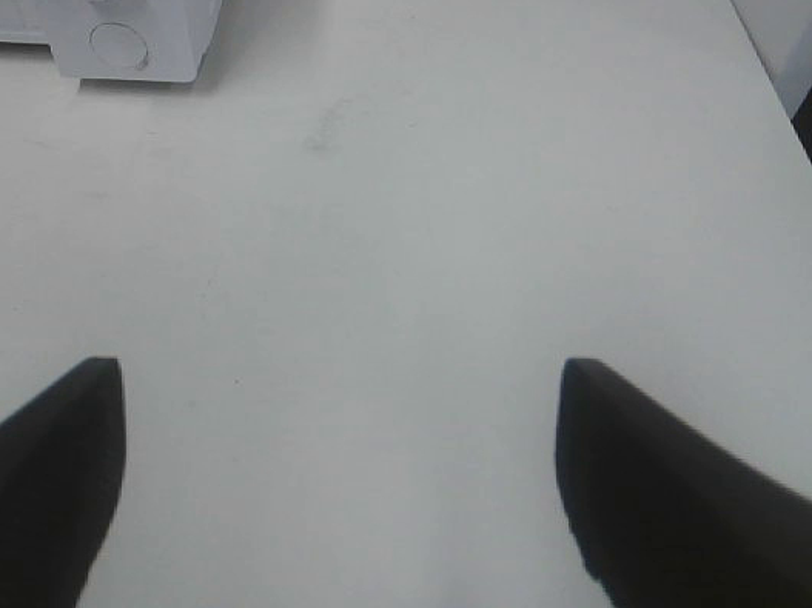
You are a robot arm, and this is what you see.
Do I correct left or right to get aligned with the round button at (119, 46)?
left
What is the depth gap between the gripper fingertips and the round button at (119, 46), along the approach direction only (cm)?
40.7
